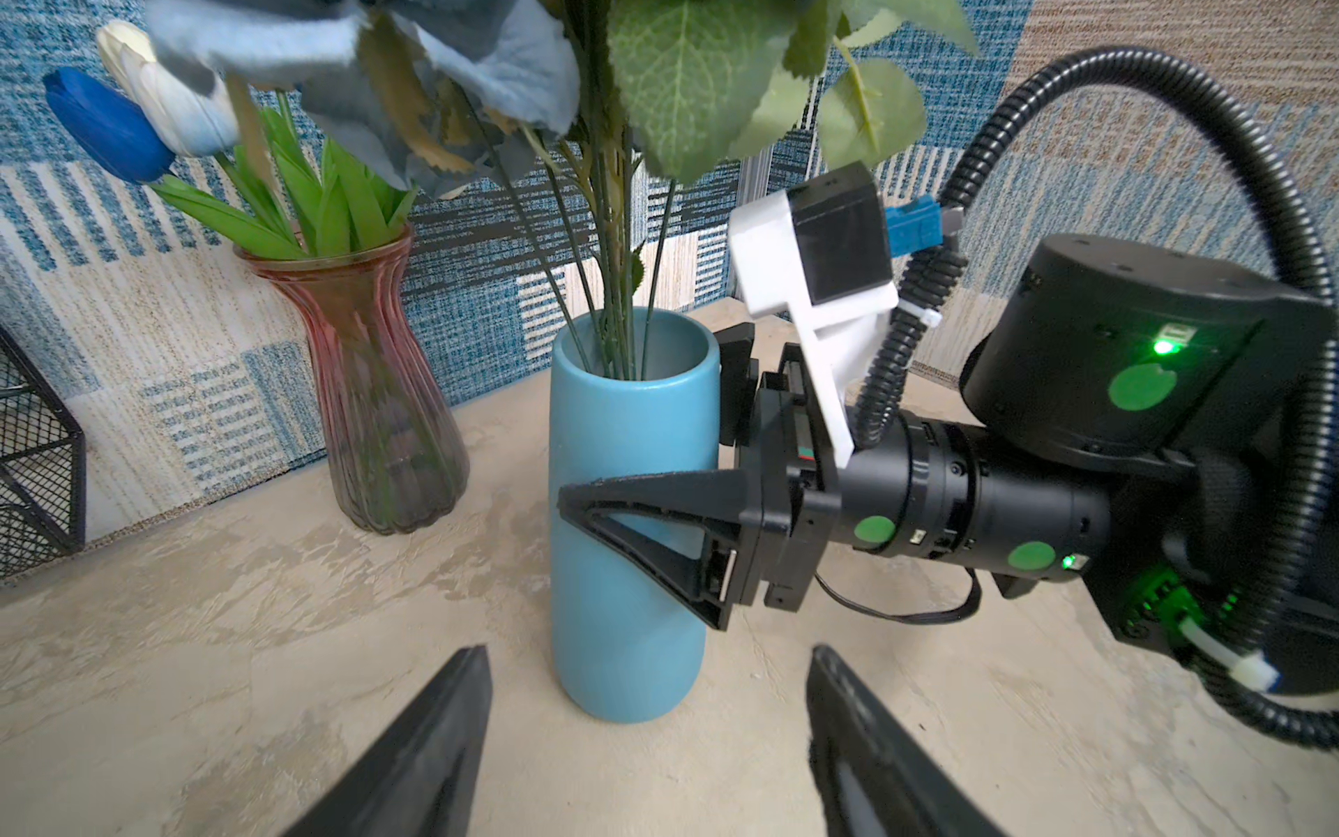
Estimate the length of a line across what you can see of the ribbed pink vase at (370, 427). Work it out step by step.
Real size ≈ 20.3 cm
Edges: (329, 258), (396, 531)
Size in pixels = √((396 − 329)² + (531 − 258)²) = 281 px
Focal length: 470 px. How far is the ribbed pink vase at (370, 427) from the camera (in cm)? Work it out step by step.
Distance from the camera = focal length × real size ÷ size in pixels = 470 × 20.3 ÷ 281 = 34.0 cm
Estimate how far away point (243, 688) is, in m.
0.290
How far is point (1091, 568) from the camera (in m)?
0.184
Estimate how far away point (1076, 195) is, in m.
0.498
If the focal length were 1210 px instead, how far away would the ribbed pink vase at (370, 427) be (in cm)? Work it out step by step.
Distance from the camera = focal length × real size ÷ size in pixels = 1210 × 20.3 ÷ 281 = 87.4 cm
